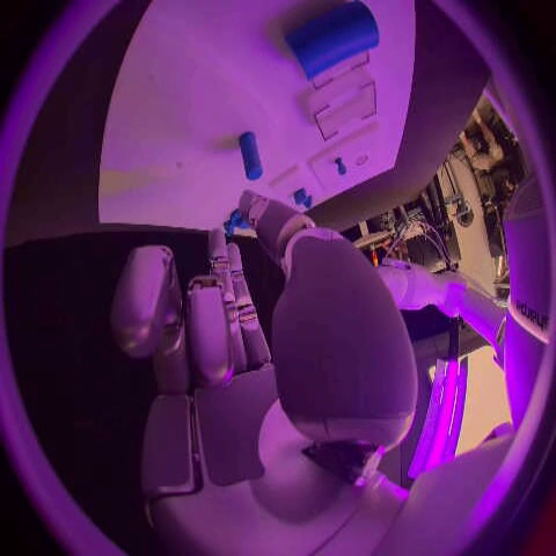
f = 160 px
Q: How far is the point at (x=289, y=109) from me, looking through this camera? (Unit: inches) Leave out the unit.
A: 4.6
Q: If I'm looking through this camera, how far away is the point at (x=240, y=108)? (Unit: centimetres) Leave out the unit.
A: 10.3
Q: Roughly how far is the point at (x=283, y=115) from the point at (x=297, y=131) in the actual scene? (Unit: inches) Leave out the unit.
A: 1.1
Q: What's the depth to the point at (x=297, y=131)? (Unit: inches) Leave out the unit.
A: 5.7
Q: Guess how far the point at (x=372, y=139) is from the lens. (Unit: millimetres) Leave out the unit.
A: 168
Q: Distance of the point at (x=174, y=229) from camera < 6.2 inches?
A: No
